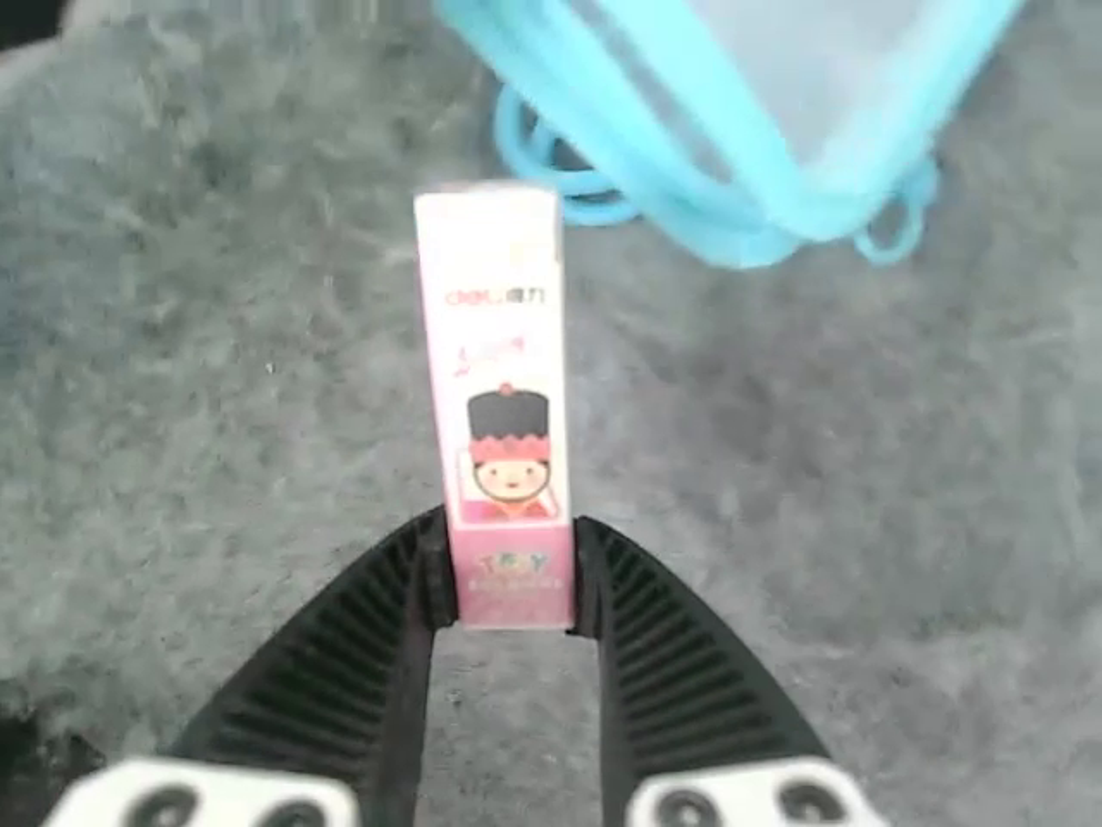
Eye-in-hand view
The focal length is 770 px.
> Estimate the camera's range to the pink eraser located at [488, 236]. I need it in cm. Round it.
10 cm
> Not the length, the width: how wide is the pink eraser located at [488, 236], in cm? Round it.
2 cm
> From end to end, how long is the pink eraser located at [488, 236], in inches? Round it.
3 in
